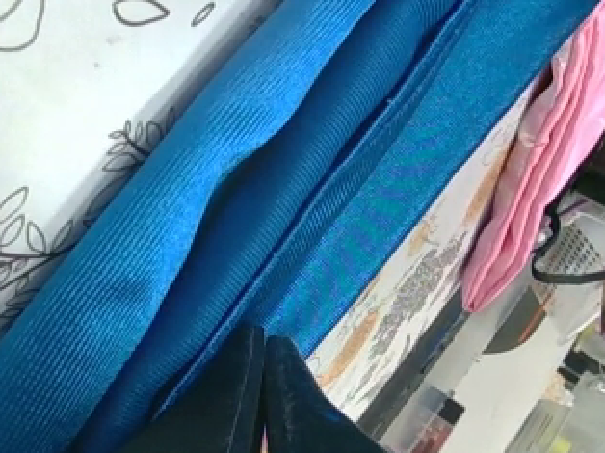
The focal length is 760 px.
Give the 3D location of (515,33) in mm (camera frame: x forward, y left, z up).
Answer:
(159, -44, 39)

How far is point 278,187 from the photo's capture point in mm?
118

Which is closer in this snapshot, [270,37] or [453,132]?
[270,37]

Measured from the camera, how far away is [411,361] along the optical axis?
421mm

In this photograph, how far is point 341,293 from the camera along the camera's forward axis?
0.16 metres

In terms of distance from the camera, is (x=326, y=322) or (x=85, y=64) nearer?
(x=85, y=64)

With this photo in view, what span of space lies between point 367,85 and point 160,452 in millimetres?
69

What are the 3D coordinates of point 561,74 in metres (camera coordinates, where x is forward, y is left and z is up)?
(0.288, -0.096, 0.056)

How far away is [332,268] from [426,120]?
0.04m

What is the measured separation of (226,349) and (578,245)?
49.7 cm

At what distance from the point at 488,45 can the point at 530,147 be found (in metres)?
0.17

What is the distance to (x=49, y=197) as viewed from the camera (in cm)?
8.3

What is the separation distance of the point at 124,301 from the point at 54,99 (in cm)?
3.0

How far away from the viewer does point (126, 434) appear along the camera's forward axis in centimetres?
10.8

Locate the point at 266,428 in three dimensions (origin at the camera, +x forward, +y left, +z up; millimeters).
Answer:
(103, 5, -28)

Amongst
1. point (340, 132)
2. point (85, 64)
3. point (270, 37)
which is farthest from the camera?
point (340, 132)

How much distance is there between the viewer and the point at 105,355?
0.10m

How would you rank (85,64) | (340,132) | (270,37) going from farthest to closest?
1. (340,132)
2. (270,37)
3. (85,64)

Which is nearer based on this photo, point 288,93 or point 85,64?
point 85,64

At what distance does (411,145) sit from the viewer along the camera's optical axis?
152mm

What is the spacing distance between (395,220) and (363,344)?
126mm

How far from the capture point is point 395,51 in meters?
0.13

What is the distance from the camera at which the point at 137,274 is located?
0.10 metres
